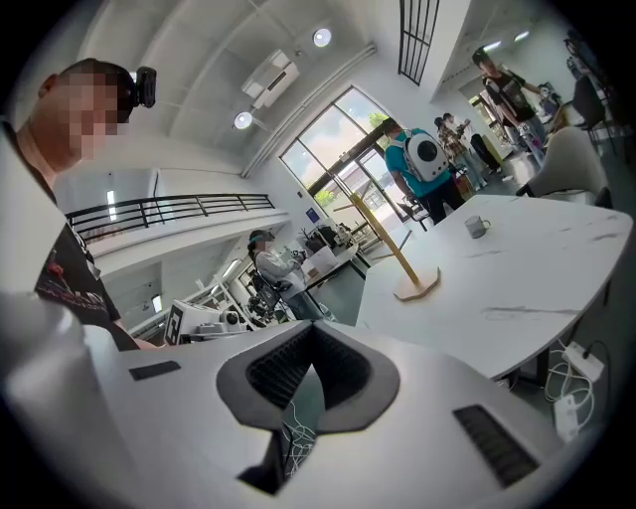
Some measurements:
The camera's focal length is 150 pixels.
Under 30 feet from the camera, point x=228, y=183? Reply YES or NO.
YES
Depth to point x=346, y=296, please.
8.5 feet
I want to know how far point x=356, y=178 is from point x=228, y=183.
12.6 feet
